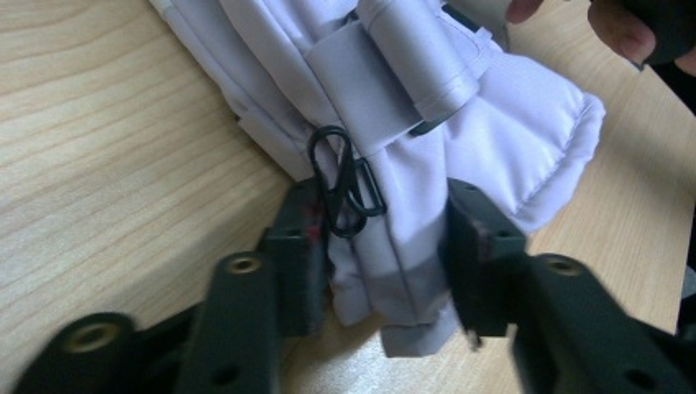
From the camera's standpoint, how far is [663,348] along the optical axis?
0.193 feet

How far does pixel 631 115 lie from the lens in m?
0.263

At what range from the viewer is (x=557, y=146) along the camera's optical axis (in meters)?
0.125

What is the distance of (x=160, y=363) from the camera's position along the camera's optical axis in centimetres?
6.2

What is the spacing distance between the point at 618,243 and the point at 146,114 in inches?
8.82

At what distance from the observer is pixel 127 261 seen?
0.298 ft

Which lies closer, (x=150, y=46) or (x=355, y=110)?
(x=355, y=110)

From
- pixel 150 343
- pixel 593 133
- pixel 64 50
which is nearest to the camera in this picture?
pixel 150 343

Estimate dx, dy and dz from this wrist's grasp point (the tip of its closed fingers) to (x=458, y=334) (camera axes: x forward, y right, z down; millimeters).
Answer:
(10, 29, 40)

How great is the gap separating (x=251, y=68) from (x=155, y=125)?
0.116 feet

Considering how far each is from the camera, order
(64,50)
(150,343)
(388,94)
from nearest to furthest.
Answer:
(150,343) → (388,94) → (64,50)

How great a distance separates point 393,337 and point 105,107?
105 mm

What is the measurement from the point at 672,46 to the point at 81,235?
0.226m

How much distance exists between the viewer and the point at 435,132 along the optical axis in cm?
9.1

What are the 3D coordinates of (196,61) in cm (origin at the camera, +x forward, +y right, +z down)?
(12.4, -5.3, -4.7)

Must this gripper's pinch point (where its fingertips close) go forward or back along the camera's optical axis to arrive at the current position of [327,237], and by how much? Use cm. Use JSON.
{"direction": "back", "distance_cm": 2.5}

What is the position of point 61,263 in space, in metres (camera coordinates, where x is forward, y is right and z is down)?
(0.085, -0.069, 0.016)

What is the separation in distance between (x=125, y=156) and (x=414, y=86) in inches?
3.24

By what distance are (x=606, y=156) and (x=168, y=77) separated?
244 mm

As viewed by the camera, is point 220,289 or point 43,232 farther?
point 43,232

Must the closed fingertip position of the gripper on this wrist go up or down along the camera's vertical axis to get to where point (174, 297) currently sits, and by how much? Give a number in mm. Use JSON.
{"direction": "down", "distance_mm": 19}

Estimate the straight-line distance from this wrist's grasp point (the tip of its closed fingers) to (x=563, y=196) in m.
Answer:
0.061

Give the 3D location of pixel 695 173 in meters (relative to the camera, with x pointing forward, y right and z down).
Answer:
(0.268, 0.263, -0.018)

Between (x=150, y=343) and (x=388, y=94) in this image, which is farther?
(x=388, y=94)

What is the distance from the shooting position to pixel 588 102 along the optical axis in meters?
0.138

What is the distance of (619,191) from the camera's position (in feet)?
0.690

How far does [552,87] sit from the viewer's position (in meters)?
0.132
